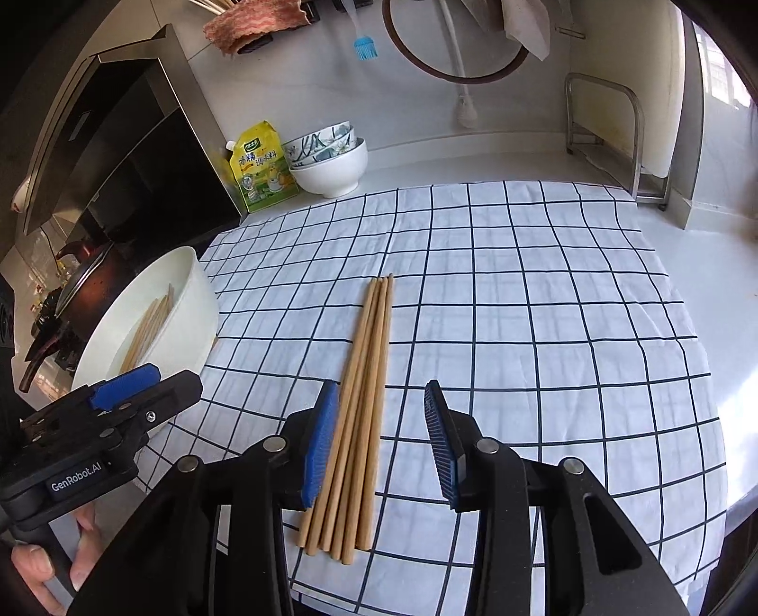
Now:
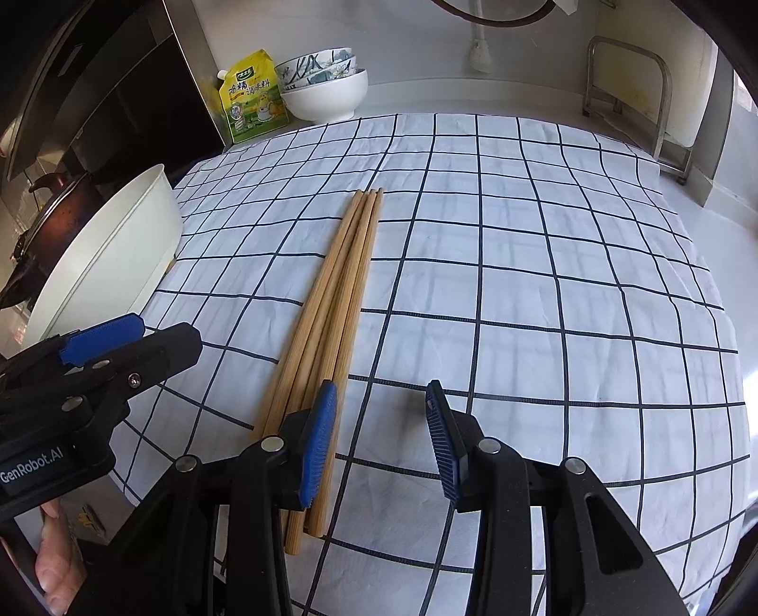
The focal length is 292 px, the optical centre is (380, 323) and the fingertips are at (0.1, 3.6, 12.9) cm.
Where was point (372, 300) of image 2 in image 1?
[392, 378]
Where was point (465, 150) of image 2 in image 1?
[460, 223]
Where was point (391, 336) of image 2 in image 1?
[409, 406]
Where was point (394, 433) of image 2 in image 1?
[415, 474]
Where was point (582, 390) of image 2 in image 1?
[552, 434]
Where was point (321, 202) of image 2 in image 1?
[342, 288]
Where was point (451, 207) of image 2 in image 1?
[450, 288]
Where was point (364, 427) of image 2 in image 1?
[393, 471]
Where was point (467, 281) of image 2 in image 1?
[464, 357]
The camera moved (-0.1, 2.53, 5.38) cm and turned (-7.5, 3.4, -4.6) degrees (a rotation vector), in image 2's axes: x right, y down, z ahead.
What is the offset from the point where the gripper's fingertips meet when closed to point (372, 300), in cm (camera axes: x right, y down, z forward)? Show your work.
Same point in image 1: (392, 378)
Lens distortion: small
Without the rotation = (392, 378) rotated by (7.5, -3.4, 4.6) degrees = (372, 339)
Disparity in y = 339 − 300 = 39 px
Pixels from centre = 339 − 323 = 16 px
Depth = (focal length × move down − pixels from centre × move ahead) / disparity = (292 × 2.53 − 16 × 5.38) / 39 = (738.76 − 86.08) / 39 = 652.68 / 39 = 16.7 cm
Right of the camera = (x − centre x) × depth / focal length = (372 − 380) × 16.7 / 292 = -0.5 cm
Down from the camera = (y − centre y) × depth / focal length = (300 − 323) × 16.7 / 292 = -1.3 cm
Offset = (right, down, depth) − fingertips = (-0.5, -1.3, 16.7) − (0.1, 3.6, 12.9) = (-0.6, -4.9, 3.8) cm
Between the fingers? no
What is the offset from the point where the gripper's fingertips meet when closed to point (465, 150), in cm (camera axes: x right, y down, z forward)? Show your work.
Same point in image 1: (460, 223)
Lens distortion: too large to triangulate
Depth by eye ≈ 24.5 cm
Right of the camera ≈ 8.5 cm
Down from the camera ≈ -17.2 cm
Offset = (right, down, depth) − fingertips = (8.5, -17.2, 24.5) − (0.1, 3.6, 12.9) = (8.4, -20.8, 11.6) cm
Between the fingers? no
